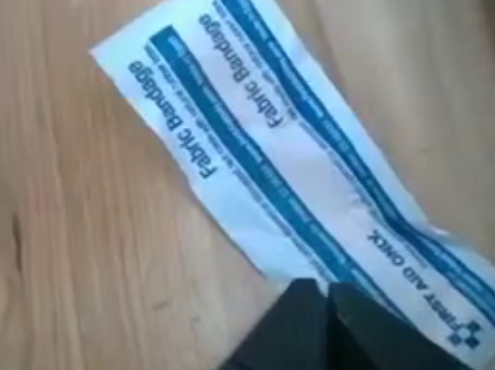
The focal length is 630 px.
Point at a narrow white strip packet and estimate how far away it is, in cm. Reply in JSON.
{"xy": [210, 64], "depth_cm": 11.5}
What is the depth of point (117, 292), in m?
0.101
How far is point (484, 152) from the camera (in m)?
0.121
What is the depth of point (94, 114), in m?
0.112
